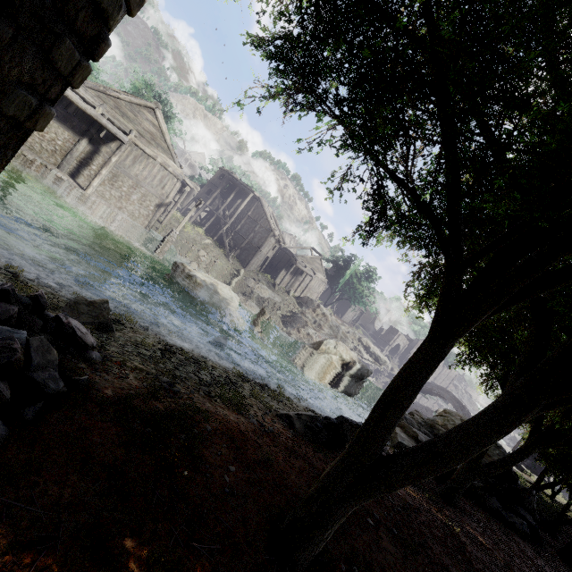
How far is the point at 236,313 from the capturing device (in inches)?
808

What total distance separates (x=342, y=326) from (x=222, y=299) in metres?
32.1

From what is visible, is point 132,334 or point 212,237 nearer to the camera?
point 132,334

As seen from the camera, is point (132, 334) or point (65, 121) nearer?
point (132, 334)

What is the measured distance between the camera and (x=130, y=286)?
14.2m

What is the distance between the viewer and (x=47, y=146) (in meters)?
20.6

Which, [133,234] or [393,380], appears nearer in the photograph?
[393,380]

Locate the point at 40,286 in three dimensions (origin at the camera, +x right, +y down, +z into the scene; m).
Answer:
(-6.64, 0.01, 7.75)

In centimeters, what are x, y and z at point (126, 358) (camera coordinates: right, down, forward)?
(-348, 159, 624)

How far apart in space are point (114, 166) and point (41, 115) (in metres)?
23.0

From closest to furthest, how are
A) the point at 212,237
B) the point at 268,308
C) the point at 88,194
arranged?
the point at 88,194 → the point at 268,308 → the point at 212,237

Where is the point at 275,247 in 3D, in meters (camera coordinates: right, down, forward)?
(-1.55, -5.87, 43.19)

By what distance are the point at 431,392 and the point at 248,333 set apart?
51538mm

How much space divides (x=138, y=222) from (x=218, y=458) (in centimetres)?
2505

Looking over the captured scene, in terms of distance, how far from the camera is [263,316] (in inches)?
963

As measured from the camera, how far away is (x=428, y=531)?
6.71 m

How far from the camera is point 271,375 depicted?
14.7m

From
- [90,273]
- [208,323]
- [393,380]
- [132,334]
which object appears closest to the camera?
[393,380]

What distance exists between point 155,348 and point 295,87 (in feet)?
23.8

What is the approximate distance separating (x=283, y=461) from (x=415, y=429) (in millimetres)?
15101

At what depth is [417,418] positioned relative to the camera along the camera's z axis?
64.5 feet

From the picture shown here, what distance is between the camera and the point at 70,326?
202 inches

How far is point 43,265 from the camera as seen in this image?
9672 millimetres
